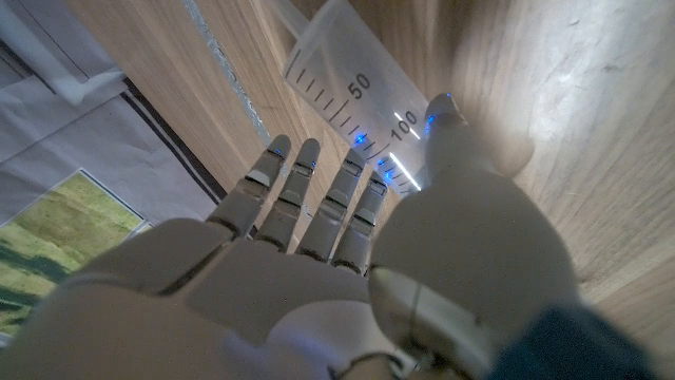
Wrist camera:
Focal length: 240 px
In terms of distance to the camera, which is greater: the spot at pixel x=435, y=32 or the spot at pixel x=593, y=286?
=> The spot at pixel x=593, y=286.
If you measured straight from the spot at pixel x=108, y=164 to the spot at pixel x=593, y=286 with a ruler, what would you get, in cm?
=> Approx. 61.2 cm.
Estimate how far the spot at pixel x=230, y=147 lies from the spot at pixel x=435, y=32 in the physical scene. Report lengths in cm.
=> Approx. 32.1 cm.
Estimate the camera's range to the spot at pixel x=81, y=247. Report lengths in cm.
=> Approx. 34.8 cm.
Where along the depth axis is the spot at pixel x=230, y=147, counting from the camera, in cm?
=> Approx. 36.2 cm.
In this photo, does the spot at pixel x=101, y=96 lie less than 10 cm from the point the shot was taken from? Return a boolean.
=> False
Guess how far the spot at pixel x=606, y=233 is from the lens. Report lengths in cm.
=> Approx. 16.4 cm.
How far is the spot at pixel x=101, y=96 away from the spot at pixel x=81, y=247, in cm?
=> Approx. 20.8 cm.
